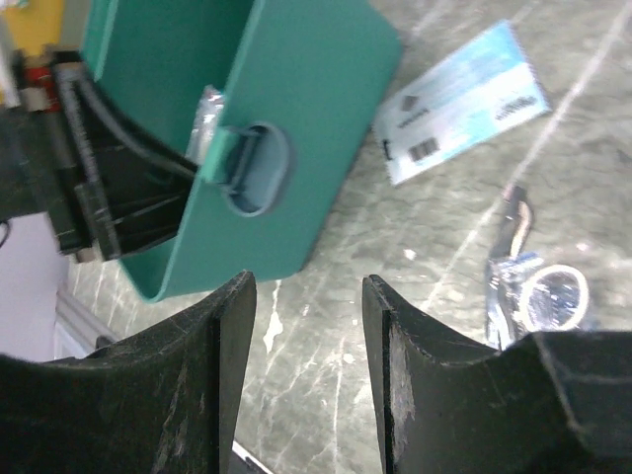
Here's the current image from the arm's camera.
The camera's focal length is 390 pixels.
(1) From this vantage point, how far off is the point at (72, 133)?
a: 7.2 in
b: 15.6 in
Solution: a
(2) Can you measure the point at (72, 133) to the point at (440, 249)?
a: 15.8 in
b: 8.4 in
Solution: b
(3) Determine whether the point at (23, 135) or the point at (305, 274) is closer to the camera.
a: the point at (23, 135)
b: the point at (305, 274)
Solution: a
(4) Could you estimate how far the point at (557, 141) is from the camera?
a: 8.1 in
b: 5.5 in
Solution: a
